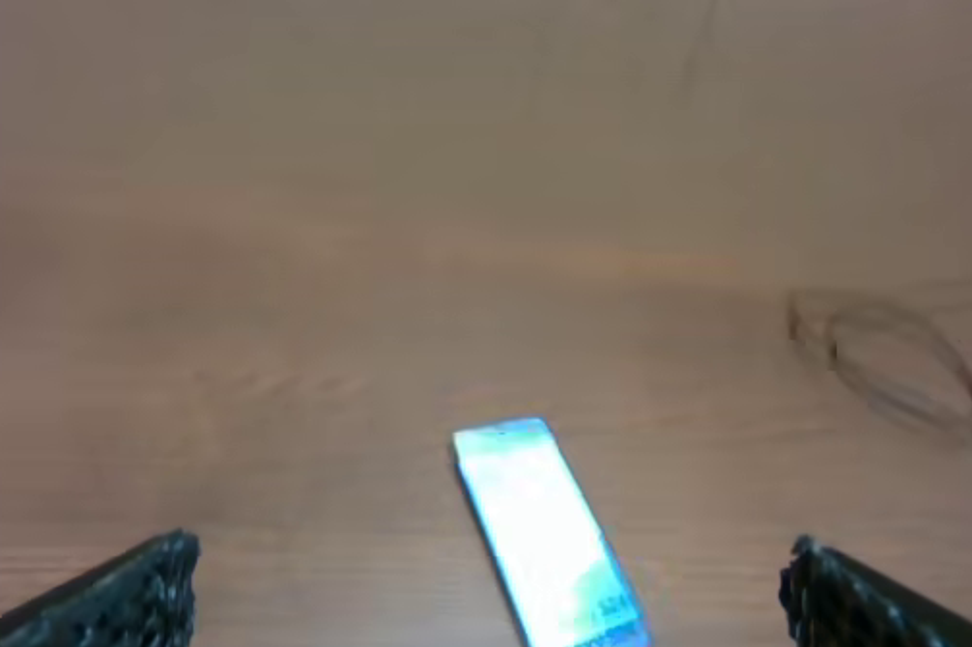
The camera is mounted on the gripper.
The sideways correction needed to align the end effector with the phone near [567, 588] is 42 mm right.
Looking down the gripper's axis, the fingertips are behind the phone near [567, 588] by 205 mm.
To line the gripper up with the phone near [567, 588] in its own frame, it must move 223 mm down.
